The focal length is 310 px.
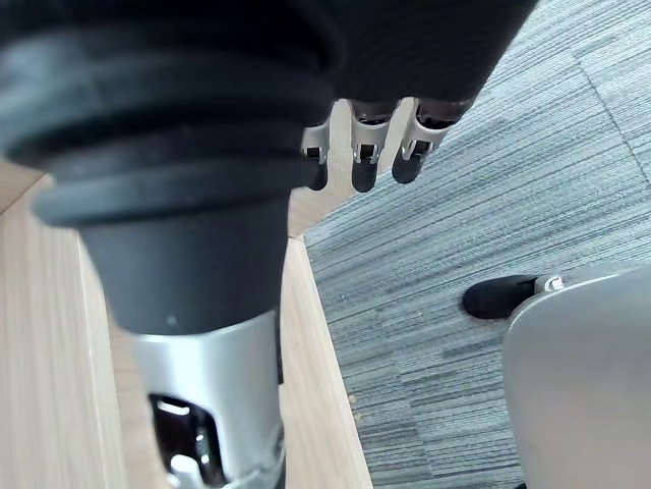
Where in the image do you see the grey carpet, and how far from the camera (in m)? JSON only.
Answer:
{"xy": [508, 203], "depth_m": 0.518}

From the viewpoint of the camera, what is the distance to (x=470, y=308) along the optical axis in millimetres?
524

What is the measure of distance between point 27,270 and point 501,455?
68.3cm

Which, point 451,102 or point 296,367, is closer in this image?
point 451,102

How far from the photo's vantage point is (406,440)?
548 mm

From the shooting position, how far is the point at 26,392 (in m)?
0.278

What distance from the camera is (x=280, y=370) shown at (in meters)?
0.085

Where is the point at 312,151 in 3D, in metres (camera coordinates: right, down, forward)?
(-0.003, -0.057, 0.163)

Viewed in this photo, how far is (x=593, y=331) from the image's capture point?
0.149m

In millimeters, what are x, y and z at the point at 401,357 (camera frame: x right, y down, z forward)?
(156, 185, 568)

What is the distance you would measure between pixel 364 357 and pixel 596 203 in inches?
18.06

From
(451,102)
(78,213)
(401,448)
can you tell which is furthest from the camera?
(401,448)

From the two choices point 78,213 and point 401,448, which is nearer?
point 78,213

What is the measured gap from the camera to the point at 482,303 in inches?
20.12

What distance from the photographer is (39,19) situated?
1.72 inches

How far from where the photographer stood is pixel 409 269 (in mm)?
580

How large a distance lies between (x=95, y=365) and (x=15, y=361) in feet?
0.404

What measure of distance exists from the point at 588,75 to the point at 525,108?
0.099 meters
